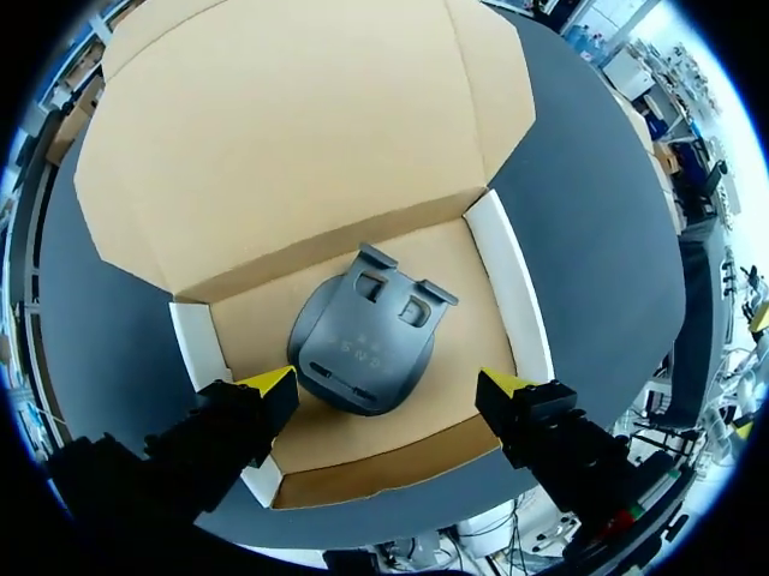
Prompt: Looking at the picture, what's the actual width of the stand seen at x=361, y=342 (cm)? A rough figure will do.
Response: The stand seen at x=361, y=342 is approximately 8 cm in width.

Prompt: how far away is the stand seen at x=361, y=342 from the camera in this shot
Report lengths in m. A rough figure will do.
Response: Along the camera's viewing axis, the stand seen at x=361, y=342 is 0.13 m out.

